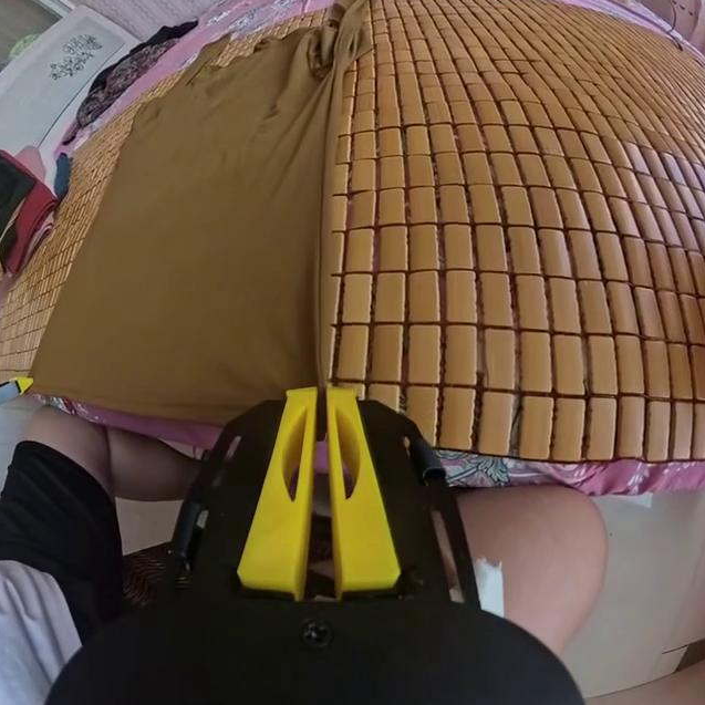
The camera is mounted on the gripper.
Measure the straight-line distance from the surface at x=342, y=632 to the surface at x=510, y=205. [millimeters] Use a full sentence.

The estimated distance from the surface at x=510, y=205 to the surface at x=342, y=632 is 288mm.

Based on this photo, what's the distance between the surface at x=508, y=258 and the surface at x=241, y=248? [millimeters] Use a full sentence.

A string stretched from the surface at x=508, y=258 to the surface at x=241, y=248 would measure 241mm.

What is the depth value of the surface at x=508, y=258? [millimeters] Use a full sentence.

Along the camera's viewing axis, the surface at x=508, y=258 is 220mm out.

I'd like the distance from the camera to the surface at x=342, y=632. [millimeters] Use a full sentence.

Looking through the camera, the surface at x=342, y=632 is about 39mm away.

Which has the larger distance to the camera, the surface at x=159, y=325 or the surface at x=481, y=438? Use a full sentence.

Of the surface at x=159, y=325 and the surface at x=481, y=438, the camera is farther from the surface at x=159, y=325.

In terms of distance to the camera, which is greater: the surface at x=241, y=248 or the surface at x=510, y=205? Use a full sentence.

Between the surface at x=510, y=205 and the surface at x=241, y=248, the one that lies farther from the camera is the surface at x=241, y=248.

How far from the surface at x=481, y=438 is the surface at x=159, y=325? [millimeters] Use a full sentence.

The distance separating the surface at x=159, y=325 and the surface at x=481, y=438 is roughly 327mm.

